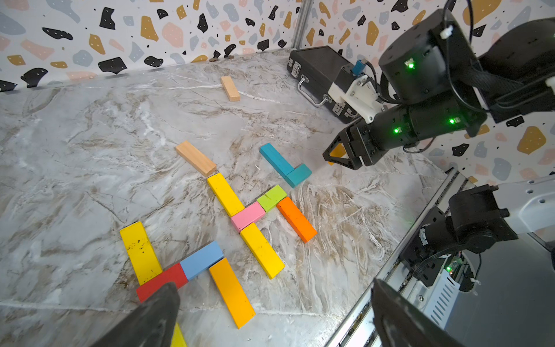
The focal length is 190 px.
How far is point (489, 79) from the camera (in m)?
0.19
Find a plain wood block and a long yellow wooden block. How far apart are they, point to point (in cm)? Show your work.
Plain wood block: at (191, 154), depth ≈ 40.0 cm
Long yellow wooden block: at (230, 201), depth ≈ 36.4 cm
Offset in the image plane ≈ 12.3 cm
Depth offset = 40.0 - 36.4 = 3.6 cm
Straight-line distance = √(offset in the image plane² + depth offset²) = √(12.3² + 3.6²) = 12.8 cm
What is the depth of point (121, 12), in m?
0.45
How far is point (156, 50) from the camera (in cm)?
54.2
